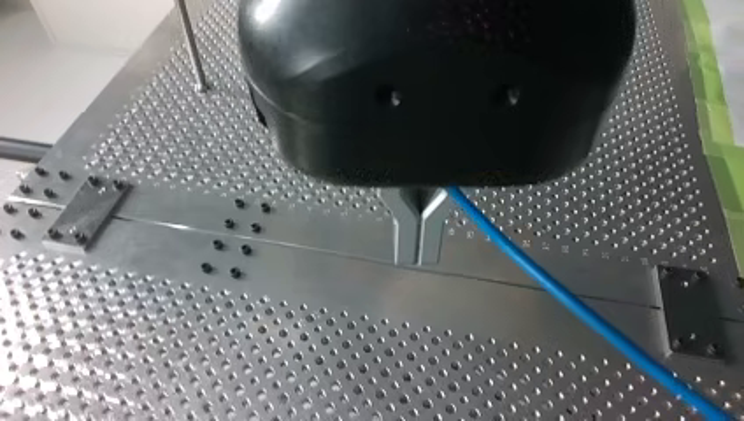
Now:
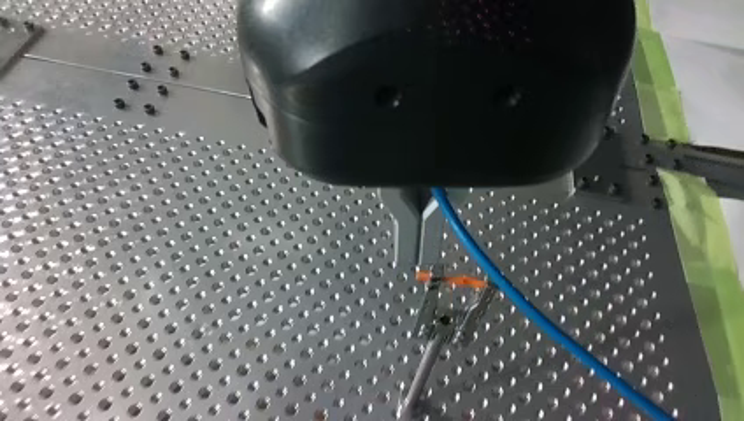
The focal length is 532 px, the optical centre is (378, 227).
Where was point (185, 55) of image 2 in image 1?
[265, 208]
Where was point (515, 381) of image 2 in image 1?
out of view
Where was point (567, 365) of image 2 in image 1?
out of view
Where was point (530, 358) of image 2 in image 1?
out of view
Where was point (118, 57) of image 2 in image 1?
[202, 212]
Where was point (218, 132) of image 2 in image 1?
[300, 294]
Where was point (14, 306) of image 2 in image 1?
out of view
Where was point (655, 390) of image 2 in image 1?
out of view
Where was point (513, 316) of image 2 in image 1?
out of view
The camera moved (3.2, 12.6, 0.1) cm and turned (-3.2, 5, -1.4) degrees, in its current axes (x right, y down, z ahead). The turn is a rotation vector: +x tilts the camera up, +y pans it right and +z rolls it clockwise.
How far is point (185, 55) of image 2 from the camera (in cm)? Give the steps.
Same point in image 1: (265, 208)
Lens distortion: small
Corrected for the turn = (265, 208) rotated by (3.2, -5, 1.4) degrees = (216, 174)
Parallax in y = 174 - 55 = 119 px
Pixels from centre = 174 - 227 = -53 px
Depth = (focal length * move down - pixels from centre * move ahead) / parallax = (532 * 12.6 - (-53) * 0.1) / 119 = (6703.2 - (-5.3)) / 119 = 6708.5 / 119 = 56.4 cm
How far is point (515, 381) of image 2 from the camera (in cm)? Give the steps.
Same point in image 1: out of view, so can't triangulate
Depth by eye ≈ 39.1 cm
